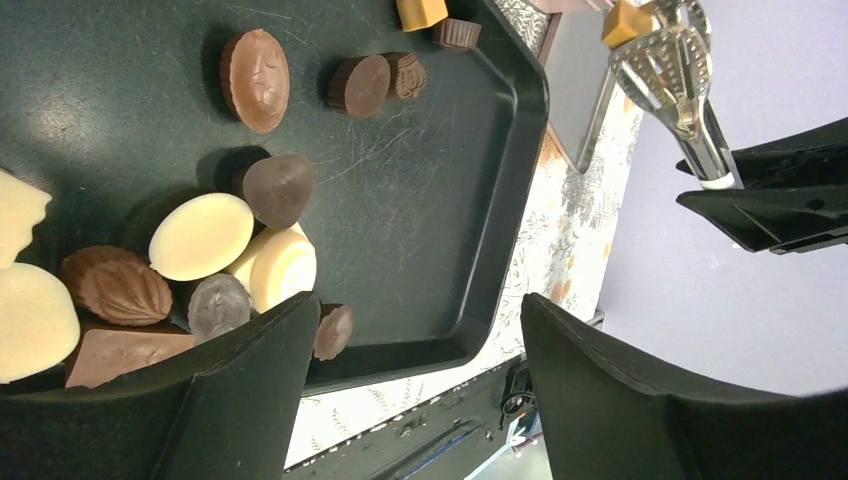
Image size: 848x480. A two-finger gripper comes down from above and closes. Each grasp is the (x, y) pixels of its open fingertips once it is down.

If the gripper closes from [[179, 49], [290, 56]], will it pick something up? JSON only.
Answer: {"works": true}

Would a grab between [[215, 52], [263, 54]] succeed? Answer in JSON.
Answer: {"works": false, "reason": "too_narrow"}

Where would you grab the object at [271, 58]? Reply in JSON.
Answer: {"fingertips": [[182, 79], [293, 88]]}

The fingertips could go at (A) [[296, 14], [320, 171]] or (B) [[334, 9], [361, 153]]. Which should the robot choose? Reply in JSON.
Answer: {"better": "B", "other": "misses"}

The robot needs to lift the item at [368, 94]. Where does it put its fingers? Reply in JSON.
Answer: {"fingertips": [[348, 30], [352, 137]]}

